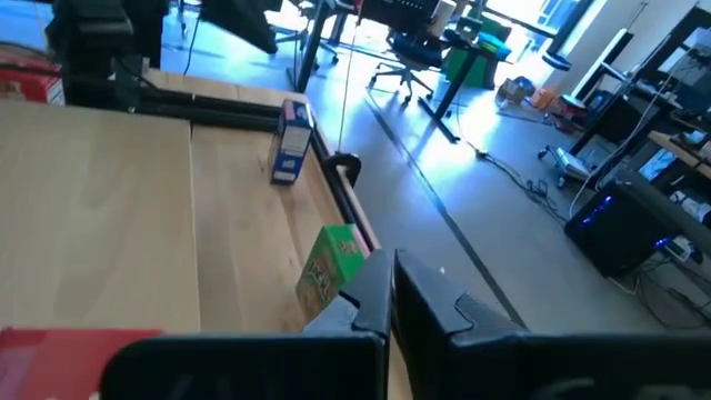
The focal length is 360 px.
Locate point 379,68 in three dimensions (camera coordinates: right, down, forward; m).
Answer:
(0.195, -1.522, 4.129)

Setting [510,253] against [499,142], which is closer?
[510,253]

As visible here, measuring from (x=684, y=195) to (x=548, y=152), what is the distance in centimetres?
147.6

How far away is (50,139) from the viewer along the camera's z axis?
0.31 meters

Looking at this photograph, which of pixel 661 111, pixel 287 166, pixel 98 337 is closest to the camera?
pixel 98 337

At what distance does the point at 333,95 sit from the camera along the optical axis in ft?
10.76

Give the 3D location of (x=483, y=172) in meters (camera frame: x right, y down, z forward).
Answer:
(1.052, -0.246, 3.125)

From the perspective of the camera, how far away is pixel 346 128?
2862 mm

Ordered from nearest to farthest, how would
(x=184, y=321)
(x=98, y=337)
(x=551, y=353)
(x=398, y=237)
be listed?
(x=551, y=353), (x=98, y=337), (x=184, y=321), (x=398, y=237)

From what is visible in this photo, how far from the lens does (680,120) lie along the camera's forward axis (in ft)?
9.32

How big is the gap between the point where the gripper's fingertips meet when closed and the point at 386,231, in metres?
1.97

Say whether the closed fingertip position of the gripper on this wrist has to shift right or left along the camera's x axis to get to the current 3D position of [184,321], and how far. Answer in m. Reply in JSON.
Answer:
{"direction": "left", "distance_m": 0.130}

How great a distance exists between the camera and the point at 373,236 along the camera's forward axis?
1.943 ft

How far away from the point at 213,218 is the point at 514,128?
4424 mm

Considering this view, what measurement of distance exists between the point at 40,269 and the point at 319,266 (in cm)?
23.8

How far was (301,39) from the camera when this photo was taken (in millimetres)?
3454

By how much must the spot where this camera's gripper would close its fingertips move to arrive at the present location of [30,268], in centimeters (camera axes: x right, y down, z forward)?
(-22.4, 2.5, 12.1)

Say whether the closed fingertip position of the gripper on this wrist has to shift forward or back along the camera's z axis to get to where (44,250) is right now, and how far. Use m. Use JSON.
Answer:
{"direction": "forward", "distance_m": 0.132}

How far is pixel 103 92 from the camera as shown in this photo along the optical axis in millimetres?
541

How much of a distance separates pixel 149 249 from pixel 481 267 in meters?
2.07

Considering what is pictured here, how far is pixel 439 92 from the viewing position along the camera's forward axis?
4173 millimetres

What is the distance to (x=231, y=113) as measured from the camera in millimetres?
706

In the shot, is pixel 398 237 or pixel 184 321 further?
pixel 398 237

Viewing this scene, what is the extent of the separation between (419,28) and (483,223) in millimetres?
1476

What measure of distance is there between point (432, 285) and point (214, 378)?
52 millimetres

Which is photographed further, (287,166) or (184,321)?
(287,166)

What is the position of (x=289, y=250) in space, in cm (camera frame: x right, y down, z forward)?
(-10.4, 7.1, 51.6)
